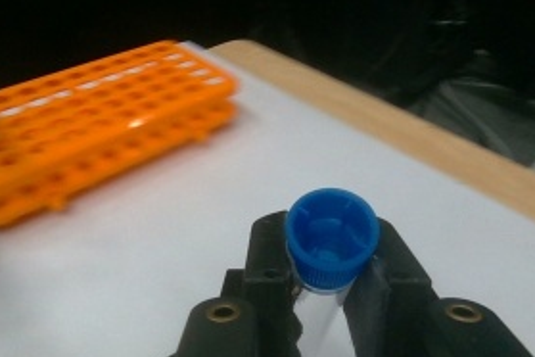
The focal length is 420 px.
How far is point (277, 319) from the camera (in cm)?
7.6
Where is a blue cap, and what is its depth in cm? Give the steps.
Location: (332, 225)
Edges: (295, 203), (361, 269)
Apparent span = √((361 - 295)² + (269 - 203)²) = 93 px
Physical span ≈ 1.8 cm
Depth = focal length × physical span / apparent span = 420 × 1.8 / 93 = 8.1 cm
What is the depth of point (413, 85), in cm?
159.8
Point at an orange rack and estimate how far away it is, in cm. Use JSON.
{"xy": [58, 131], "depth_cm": 31.8}
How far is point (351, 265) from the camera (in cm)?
7.9
